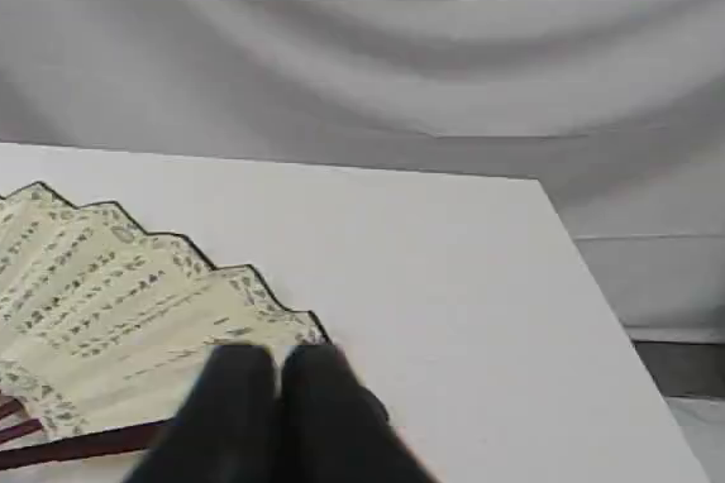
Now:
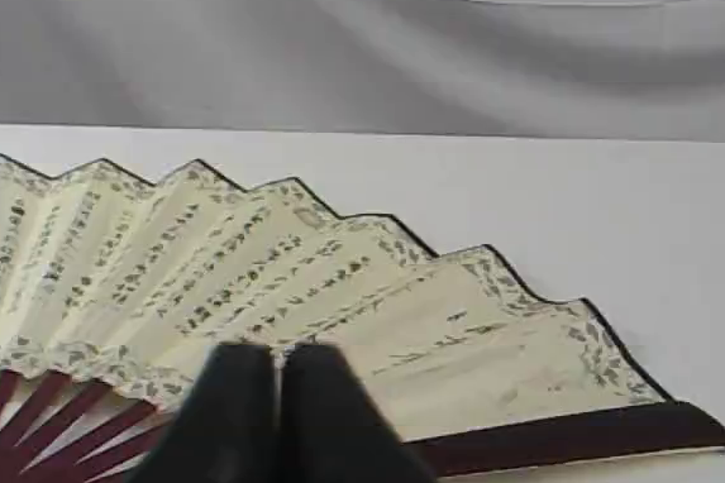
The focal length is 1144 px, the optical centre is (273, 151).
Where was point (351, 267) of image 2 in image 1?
[149, 279]
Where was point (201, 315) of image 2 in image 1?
[36, 318]
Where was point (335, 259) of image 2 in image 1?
[139, 273]
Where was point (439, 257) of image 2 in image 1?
[217, 270]
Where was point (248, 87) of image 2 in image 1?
[93, 49]
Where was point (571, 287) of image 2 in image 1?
[307, 297]
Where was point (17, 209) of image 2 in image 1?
out of view
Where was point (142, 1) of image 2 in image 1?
out of view
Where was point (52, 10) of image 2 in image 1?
out of view
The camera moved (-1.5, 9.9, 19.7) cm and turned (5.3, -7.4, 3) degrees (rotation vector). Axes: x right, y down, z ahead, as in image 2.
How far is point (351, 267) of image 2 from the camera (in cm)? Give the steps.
In image 1: (149, 279)
Lens distortion: small
Corrected for the turn = (149, 279) rotated by (-5.3, 7.4, -3) degrees = (306, 389)
Shift in y = 389 - 267 = 122 px
Pixels from centre = 389 - 151 = 238 px
Depth = (focal length * move down - pixels from centre * move ahead) / shift = (1144 * 9.9 - 238 * 19.7) / 122 = (11325.6 - 4688.6) / 122 = 6637 / 122 = 54.4 cm
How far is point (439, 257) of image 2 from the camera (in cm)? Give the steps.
In image 1: (217, 270)
Lens distortion: small
Corrected for the turn = (217, 270) rotated by (-5.3, 7.4, -3) degrees = (375, 378)
Shift in y = 378 - 257 = 121 px
Pixels from centre = 378 - 151 = 227 px
Depth = (focal length * move down - pixels from centre * move ahead) / shift = (1144 * 9.9 - 227 * 19.7) / 121 = (11325.6 - 4471.9) / 121 = 6853.7 / 121 = 56.6 cm
